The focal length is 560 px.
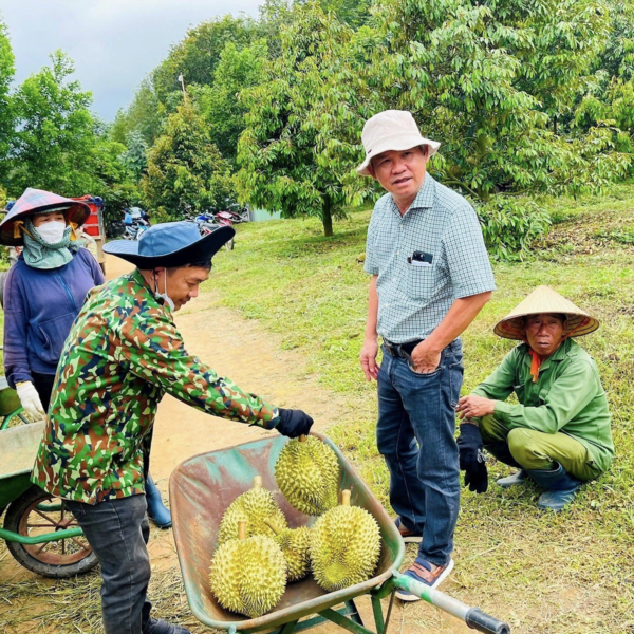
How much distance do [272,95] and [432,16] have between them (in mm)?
5083

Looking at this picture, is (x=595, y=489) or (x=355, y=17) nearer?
(x=595, y=489)

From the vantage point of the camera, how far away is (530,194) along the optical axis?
32.9ft

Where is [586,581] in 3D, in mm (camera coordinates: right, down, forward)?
(1340, 1313, 2801)

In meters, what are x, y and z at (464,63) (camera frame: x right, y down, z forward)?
(2.31, -3.96, 8.84)

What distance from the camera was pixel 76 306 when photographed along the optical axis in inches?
131

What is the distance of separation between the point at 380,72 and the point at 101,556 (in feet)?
30.2

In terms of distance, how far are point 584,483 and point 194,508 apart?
234 cm

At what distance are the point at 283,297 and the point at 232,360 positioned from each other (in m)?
2.72

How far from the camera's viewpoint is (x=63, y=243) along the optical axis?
10.8 ft

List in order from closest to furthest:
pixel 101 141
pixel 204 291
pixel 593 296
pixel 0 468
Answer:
pixel 0 468
pixel 593 296
pixel 204 291
pixel 101 141

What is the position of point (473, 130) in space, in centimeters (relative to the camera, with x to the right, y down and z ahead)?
(272, -323, 978)

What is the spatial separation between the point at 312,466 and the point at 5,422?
242 centimetres

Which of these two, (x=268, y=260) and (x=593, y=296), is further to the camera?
(x=268, y=260)

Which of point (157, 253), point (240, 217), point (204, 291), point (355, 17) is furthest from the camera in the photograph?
point (355, 17)

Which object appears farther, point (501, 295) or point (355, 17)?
point (355, 17)

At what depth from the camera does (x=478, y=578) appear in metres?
2.93

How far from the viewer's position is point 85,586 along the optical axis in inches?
128

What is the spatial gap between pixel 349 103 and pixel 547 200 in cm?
407

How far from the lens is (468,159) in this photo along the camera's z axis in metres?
10.0

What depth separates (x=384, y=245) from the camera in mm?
2746

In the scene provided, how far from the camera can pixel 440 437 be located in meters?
2.62

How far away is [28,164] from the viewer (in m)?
26.0
